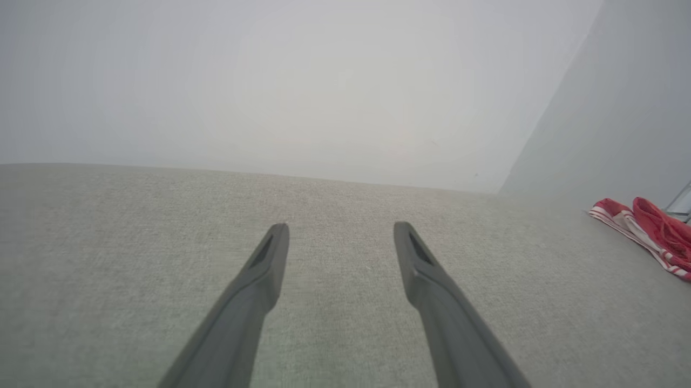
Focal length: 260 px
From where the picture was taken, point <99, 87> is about 40.0 cm away.
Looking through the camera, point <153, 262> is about 18.7 cm away.
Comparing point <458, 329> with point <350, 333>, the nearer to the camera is point <458, 329>.
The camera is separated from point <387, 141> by 56.6 cm.
